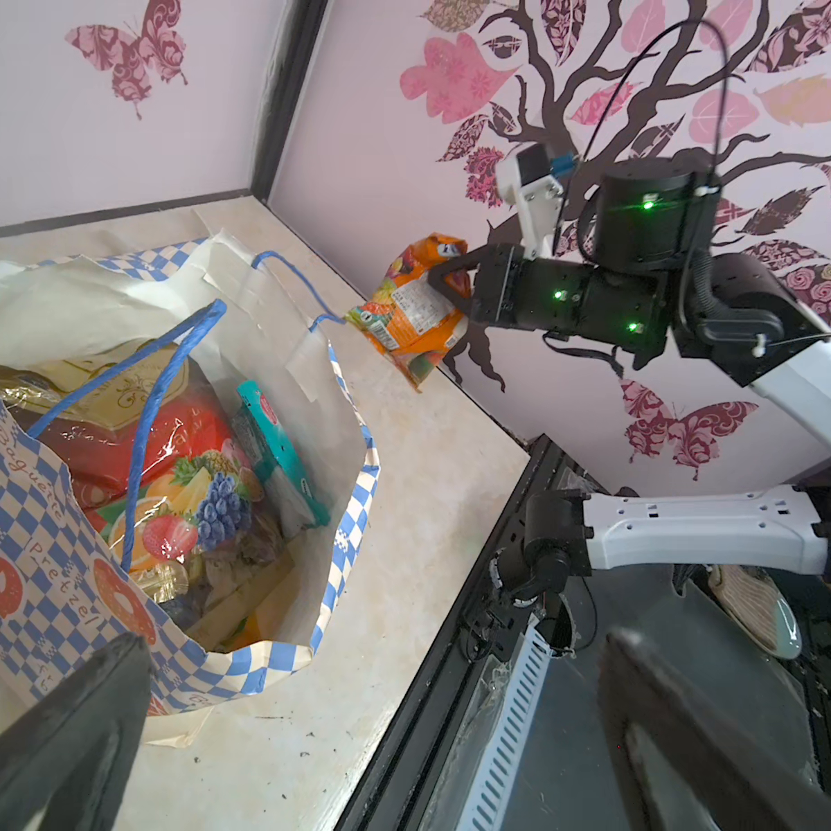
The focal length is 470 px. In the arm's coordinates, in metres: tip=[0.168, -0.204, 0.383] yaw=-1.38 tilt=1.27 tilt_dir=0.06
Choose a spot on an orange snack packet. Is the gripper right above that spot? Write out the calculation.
Orange snack packet: at (410, 321)
Spot straight below the gripper: (160, 827)
Error right in the picture ~ 0.111 m
Error up in the picture ~ 0.339 m
Picture right, in the arm's axes = (cos(yaw), sin(yaw)) = (cos(-1.38), sin(-1.38)) = (0.190, -0.982)
Picture up, in the arm's axes = (-sin(yaw), cos(yaw)) = (0.982, 0.190)
Move = error right * picture right + error up * picture up = 0.111 * (0.190, -0.982) + 0.339 * (0.982, 0.190) = (0.354, -0.045) m
Goal = tip + move = (0.168, -0.204) + (0.354, -0.045) = (0.522, -0.249) m
Length of the move = sqrt(0.354**2 + (-0.045)**2) = 0.357 m
Lined up (within 0.02 m)? 0.357 >= 0.02, so no
